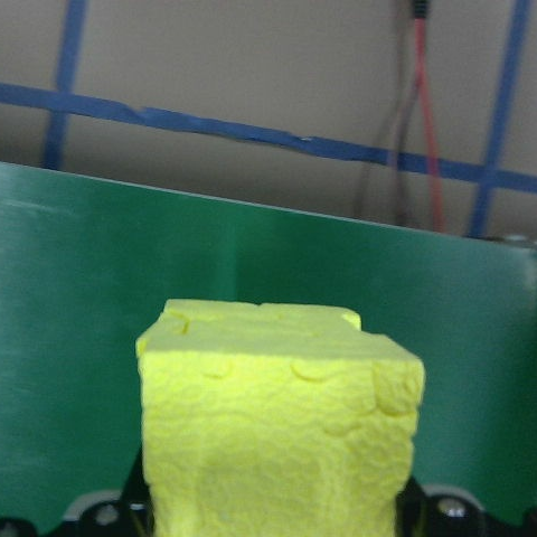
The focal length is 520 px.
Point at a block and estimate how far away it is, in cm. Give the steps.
Location: (280, 426)
Opposite edges: (142, 417), (417, 417)
Apparent size = 417 - 142 = 275 px
Physical size ≈ 6.1 cm
Depth = focal length × physical size / apparent size = 520 × 6.1 / 275 = 11.5 cm
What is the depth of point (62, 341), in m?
0.209
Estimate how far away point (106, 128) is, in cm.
26.7
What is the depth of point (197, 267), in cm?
21.2
